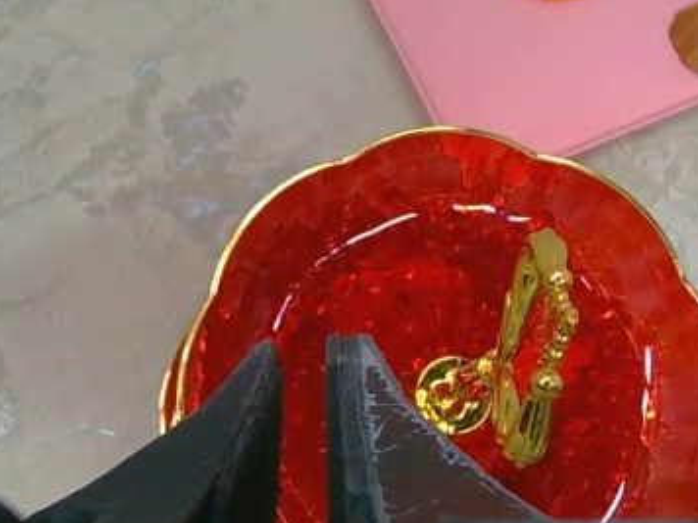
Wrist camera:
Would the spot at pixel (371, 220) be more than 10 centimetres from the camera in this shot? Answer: Yes
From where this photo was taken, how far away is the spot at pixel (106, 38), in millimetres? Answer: 538 millimetres
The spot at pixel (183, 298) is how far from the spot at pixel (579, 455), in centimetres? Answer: 29.6 centimetres
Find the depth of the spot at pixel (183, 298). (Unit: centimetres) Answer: 49.3 centimetres
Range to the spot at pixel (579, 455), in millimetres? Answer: 249 millimetres
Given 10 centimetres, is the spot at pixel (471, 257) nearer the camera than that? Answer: No
